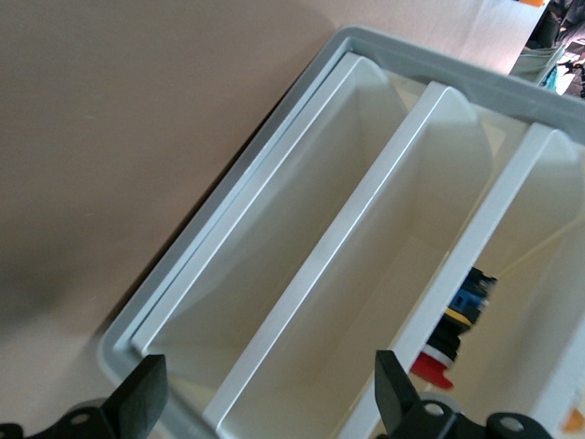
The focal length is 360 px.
Guess how far pixel (x=104, y=189) is from the lens. Answer in cm. Answer: Approximately 17.9 centimetres
How far are pixel (x=449, y=331) and pixel (x=360, y=68) from each other (cm)? Answer: Approximately 18.9 centimetres
Which has the lower depth value, pixel (x=375, y=273) or pixel (x=575, y=125)? Answer: Pixel (x=575, y=125)
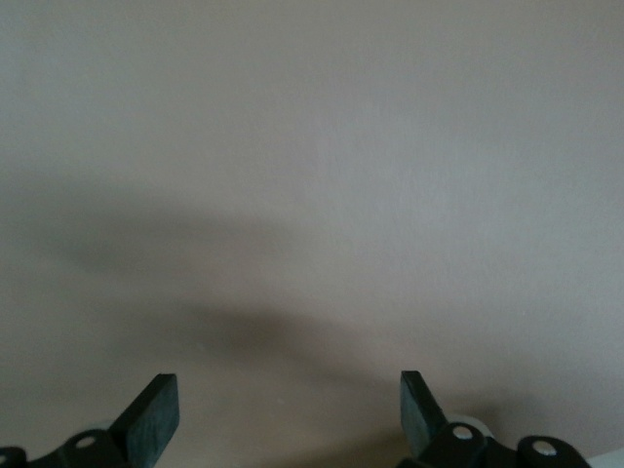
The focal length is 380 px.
Guess how far pixel (x=298, y=363) is from the lens. Answer in cm. Answer: Approximately 25.3 centimetres
How far are pixel (x=19, y=325) and pixel (x=428, y=224) from each other (cm)? Answer: Approximately 26.5 centimetres
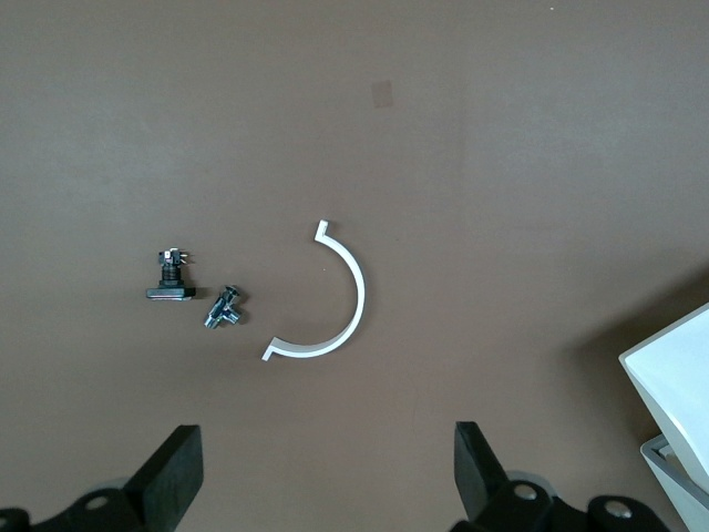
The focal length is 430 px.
Guess how far pixel (x=536, y=325) is from the lens. Answer in cm. Answer: Approximately 54.9 centimetres
How far are pixel (x=479, y=267) and pixel (x=149, y=37) from each other (cm)? Answer: Approximately 49.0 centimetres
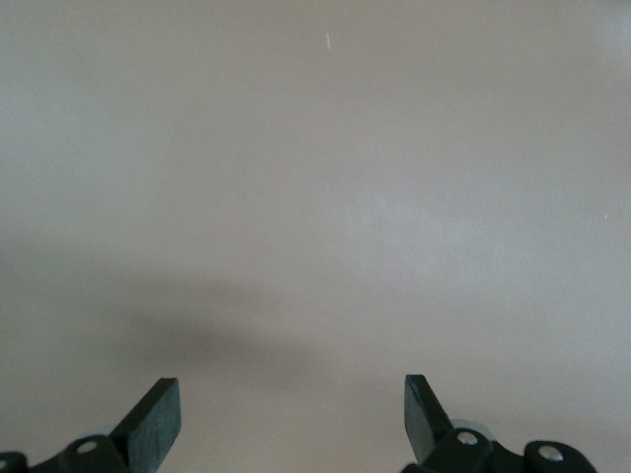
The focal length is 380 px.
Guess how far pixel (x=455, y=192) is from the lens. Answer in cm. Answer: Approximately 36.2 centimetres
How far are pixel (x=112, y=163) and pixel (x=215, y=112) from each other (cm)? Answer: Approximately 9.9 centimetres
